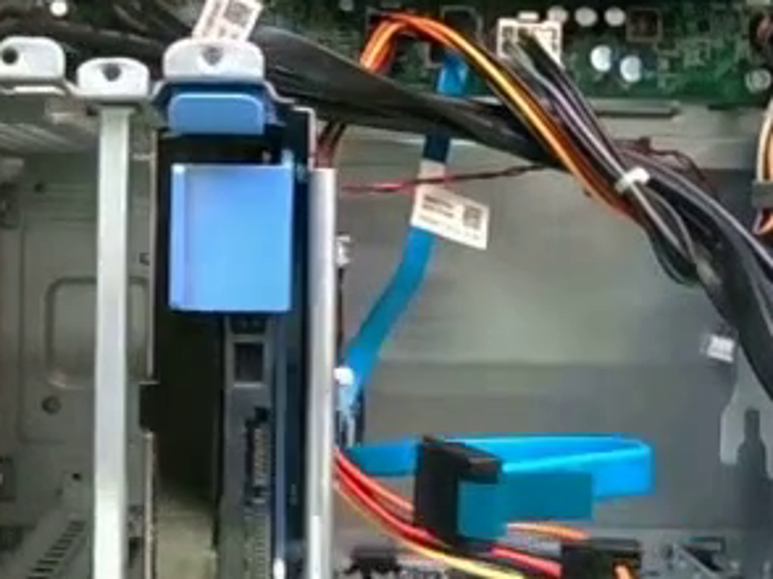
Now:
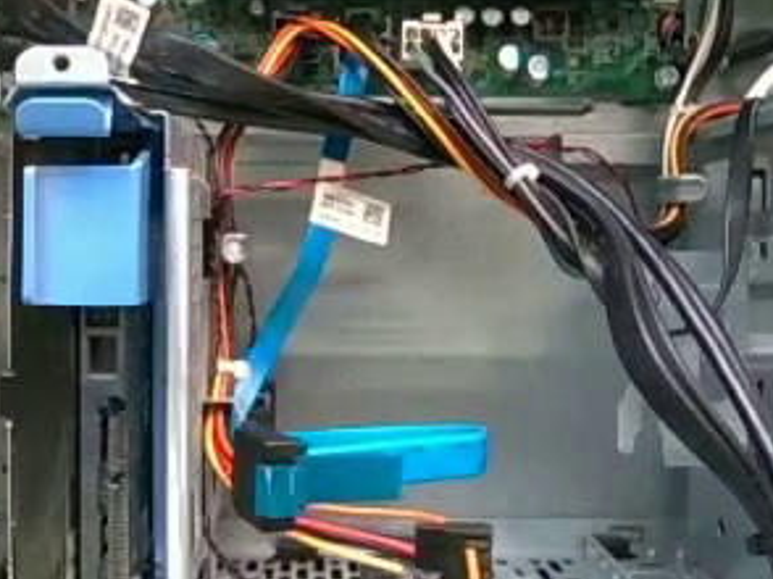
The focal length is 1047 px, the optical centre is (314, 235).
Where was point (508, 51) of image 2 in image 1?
[601, 52]
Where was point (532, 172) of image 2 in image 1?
[643, 176]
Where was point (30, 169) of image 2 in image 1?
[178, 167]
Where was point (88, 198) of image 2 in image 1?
[237, 198]
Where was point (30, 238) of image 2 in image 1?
[178, 239]
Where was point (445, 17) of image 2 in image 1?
[540, 16]
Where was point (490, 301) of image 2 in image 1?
[572, 307]
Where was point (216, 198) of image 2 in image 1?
hidden
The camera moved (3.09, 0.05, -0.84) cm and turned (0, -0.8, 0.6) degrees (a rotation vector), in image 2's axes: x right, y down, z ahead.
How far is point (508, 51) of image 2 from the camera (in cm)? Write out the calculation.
Match in image 1: (601, 52)
Lens distortion: small
Without the rotation = (601, 52) rotated by (0, 0.8, -0.6) degrees = (615, 48)
Disparity in x = 615 - 508 = 107 px
Pixels from centre = 615 - 314 = 301 px
Depth = (focal length * move right - pixels from centre * move ahead) / disparity = (1047 * 3.09 - 301 * (-0.84)) / 107 = (3235.23 - (-252.84)) / 107 = 3488.07 / 107 = 32.6 cm
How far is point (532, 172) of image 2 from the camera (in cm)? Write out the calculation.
Match in image 1: (643, 176)
Lens distortion: small
Without the rotation = (643, 176) rotated by (0, 0.8, -0.6) degrees = (658, 172)
Disparity in x = 658 - 532 = 126 px
Pixels from centre = 658 - 314 = 344 px
Depth = (focal length * move right - pixels from centre * move ahead) / disparity = (1047 * 3.09 - 344 * (-0.84)) / 126 = (3235.23 - (-288.96)) / 126 = 3524.19 / 126 = 28.0 cm
